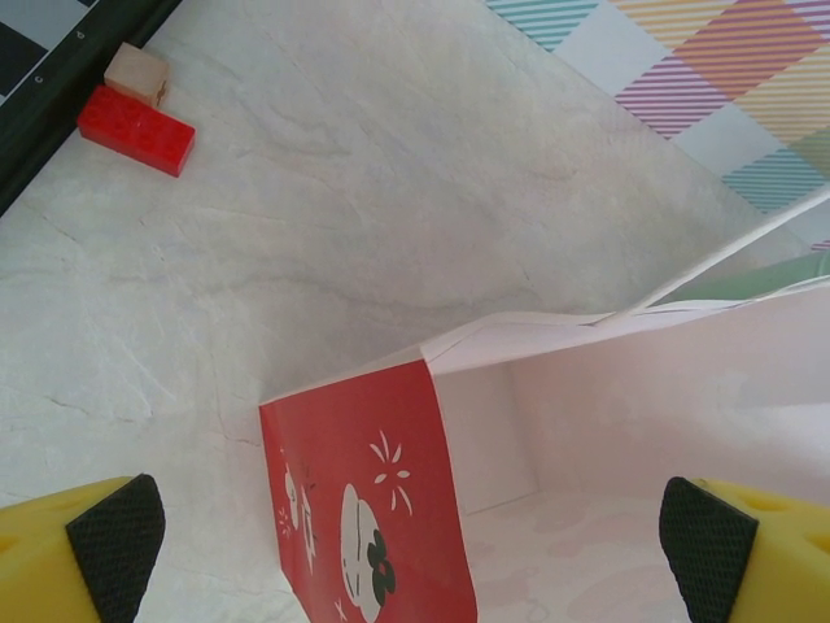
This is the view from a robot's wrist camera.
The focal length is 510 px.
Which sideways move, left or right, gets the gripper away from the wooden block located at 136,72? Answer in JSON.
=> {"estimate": "right"}
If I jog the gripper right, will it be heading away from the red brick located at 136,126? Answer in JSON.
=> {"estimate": true}
